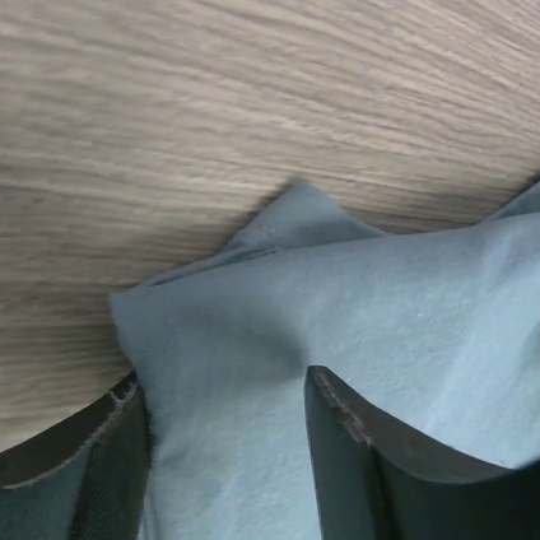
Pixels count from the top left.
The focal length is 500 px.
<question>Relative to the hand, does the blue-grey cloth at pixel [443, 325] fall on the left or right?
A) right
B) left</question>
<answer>A</answer>
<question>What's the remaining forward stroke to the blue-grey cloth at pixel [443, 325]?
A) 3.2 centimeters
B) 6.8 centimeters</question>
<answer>A</answer>
